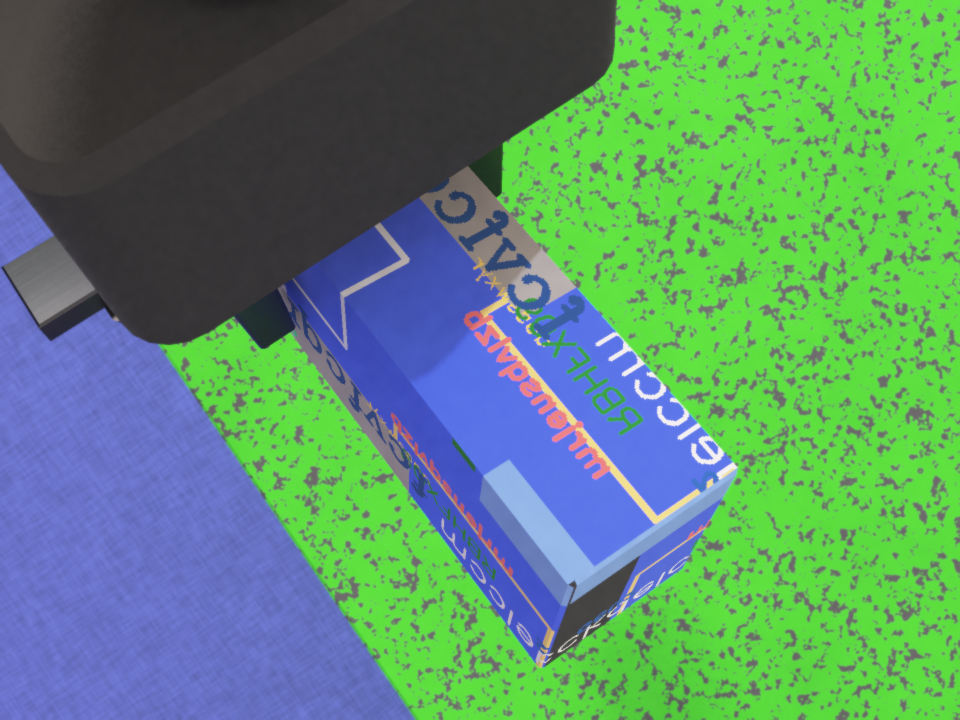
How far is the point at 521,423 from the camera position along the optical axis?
0.216 metres

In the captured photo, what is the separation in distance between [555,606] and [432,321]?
59 millimetres

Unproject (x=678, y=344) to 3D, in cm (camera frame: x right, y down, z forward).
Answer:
(9.9, -0.8, 58.2)

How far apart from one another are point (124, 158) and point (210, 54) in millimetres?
19

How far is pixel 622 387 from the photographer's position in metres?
0.221

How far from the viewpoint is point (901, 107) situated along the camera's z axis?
1.892 ft

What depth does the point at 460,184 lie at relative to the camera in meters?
0.245

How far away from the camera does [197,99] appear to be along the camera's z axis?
160mm

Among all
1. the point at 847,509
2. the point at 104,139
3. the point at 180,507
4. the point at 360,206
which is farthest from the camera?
the point at 180,507

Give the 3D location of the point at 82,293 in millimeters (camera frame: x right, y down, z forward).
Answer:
(-71, -12, 208)

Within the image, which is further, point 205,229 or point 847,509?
point 847,509

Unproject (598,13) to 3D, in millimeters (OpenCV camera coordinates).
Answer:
(20, -59, 200)

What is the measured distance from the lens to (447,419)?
216 mm

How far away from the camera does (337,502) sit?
23.04 inches

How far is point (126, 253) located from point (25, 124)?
2.3 centimetres

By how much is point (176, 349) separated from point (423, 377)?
1.271ft

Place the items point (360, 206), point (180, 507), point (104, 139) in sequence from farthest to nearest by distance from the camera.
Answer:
point (180, 507) → point (360, 206) → point (104, 139)

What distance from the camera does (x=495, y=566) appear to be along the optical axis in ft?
0.761

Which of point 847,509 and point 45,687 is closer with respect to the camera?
point 847,509

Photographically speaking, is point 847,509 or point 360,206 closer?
point 360,206

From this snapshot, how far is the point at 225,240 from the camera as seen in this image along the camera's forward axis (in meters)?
0.183

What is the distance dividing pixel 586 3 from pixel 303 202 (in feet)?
0.190

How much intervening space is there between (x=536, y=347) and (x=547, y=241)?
1.179 ft
